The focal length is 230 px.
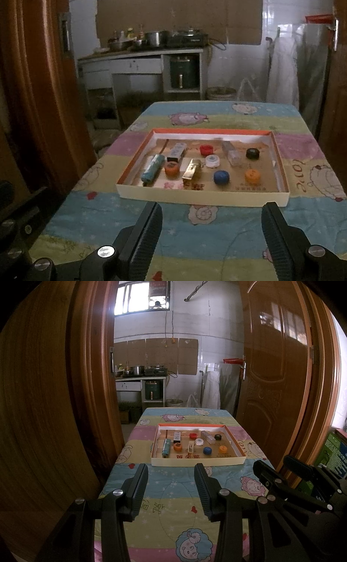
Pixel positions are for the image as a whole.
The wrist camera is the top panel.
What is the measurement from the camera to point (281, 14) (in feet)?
5.924

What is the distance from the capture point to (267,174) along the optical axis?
0.419m

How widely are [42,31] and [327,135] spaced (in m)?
1.293

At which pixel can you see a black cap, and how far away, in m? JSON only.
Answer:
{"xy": [252, 154], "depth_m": 0.468}

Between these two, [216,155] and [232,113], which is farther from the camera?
[232,113]

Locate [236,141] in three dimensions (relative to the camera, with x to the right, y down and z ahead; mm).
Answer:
(151, 2, 542)

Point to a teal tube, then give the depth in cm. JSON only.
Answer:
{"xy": [151, 168], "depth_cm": 46.1}

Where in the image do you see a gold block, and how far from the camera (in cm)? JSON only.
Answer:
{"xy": [191, 170], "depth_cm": 43.4}

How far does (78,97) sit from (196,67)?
1568 mm

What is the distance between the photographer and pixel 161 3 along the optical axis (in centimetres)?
205.8

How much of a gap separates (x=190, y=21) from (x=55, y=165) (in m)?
2.107

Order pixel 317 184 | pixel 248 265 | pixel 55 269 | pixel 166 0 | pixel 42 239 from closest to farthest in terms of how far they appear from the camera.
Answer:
pixel 55 269 < pixel 248 265 < pixel 42 239 < pixel 317 184 < pixel 166 0

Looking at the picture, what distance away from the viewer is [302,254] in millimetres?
68

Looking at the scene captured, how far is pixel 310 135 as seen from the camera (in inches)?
21.55

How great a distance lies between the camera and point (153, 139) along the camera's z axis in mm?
580

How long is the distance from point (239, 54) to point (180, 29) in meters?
0.652

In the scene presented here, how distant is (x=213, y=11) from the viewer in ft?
6.498

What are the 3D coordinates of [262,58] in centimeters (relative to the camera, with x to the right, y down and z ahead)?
(85.0, -81.5, 202.9)

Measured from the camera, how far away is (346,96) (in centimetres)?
80.6

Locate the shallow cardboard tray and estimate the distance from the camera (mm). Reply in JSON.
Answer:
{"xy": [203, 195], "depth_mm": 362}

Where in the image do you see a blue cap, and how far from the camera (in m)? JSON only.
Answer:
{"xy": [220, 177], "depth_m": 0.410}

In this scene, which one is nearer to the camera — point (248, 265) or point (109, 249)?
point (109, 249)

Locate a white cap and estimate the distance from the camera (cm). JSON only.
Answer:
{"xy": [212, 161], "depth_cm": 45.7}
